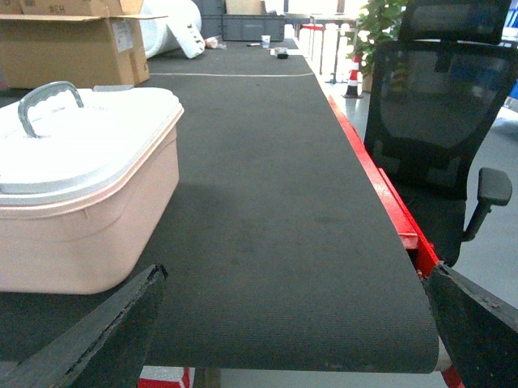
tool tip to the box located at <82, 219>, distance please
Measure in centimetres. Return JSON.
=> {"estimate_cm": 25.8}
